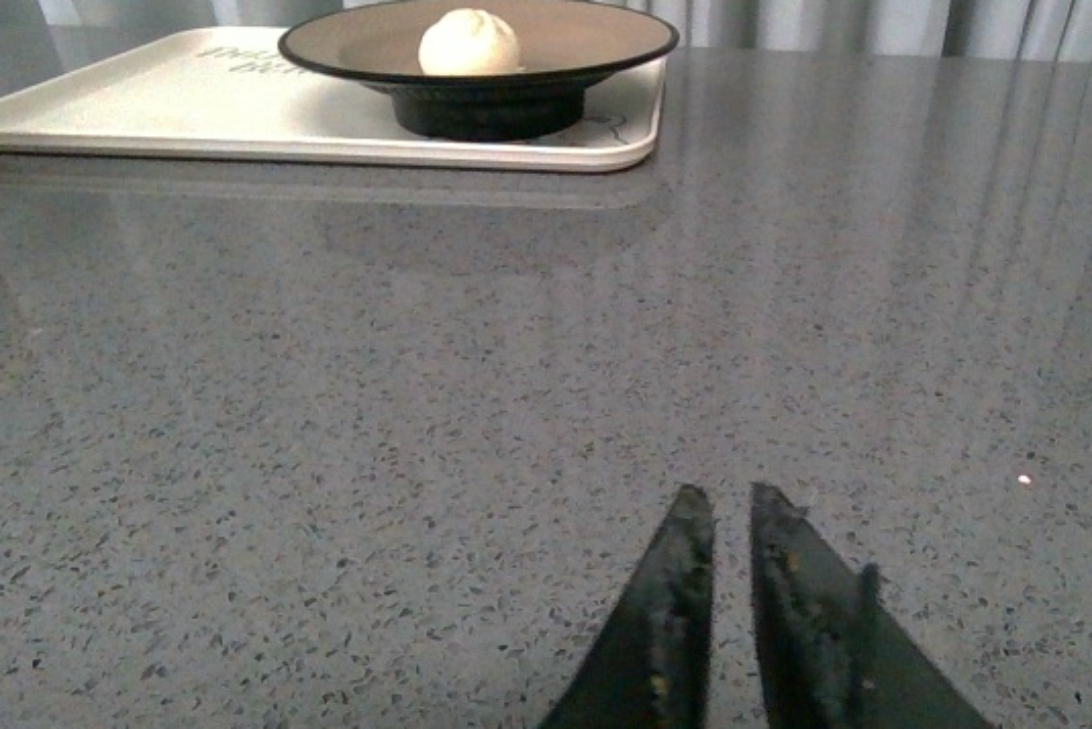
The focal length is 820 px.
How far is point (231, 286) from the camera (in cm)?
30.7
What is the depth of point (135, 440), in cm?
22.6
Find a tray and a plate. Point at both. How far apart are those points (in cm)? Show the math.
Tray: at (205, 90), depth ≈ 53.7 cm
Plate: at (576, 43), depth ≈ 52.3 cm
Gap across the image ≈ 25.0 cm
Depth gap = 53.7 - 52.3 = 1.4 cm
Distance = sqrt(gap across the image^2 + depth gap^2) = sqrt(25.0^2 + 1.4^2) = 25.0 cm
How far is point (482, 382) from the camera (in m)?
0.25
